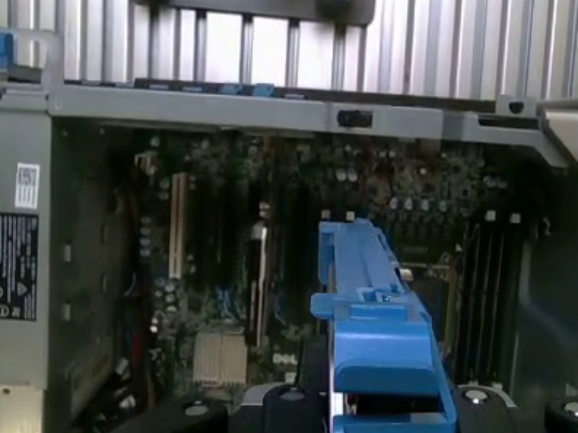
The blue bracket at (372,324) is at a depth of 12.7 cm.
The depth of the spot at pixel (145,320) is 49.6 cm.
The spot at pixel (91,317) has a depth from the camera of 42.6 cm.
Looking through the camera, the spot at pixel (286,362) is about 50.8 cm away.
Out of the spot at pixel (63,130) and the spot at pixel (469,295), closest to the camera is the spot at pixel (63,130).
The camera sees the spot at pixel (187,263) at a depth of 49.4 cm.
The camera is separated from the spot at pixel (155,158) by 48.2 cm.
